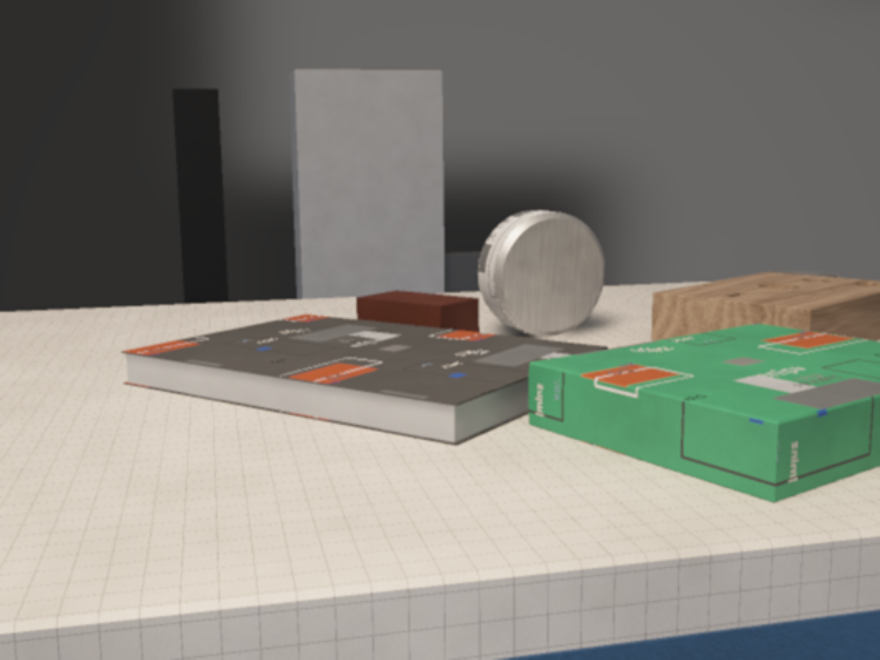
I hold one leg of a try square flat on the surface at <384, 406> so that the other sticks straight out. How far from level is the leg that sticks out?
Approximately 0°
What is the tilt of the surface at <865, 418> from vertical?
Approximately 0°
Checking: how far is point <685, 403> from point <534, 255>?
Approximately 11.6 inches
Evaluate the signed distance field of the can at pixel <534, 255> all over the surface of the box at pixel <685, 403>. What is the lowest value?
Approximately 6.0 inches
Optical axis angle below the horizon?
Approximately 10°
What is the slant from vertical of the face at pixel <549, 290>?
Approximately 0°
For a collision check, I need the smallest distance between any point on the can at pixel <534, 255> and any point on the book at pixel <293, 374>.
Approximately 2.7 inches
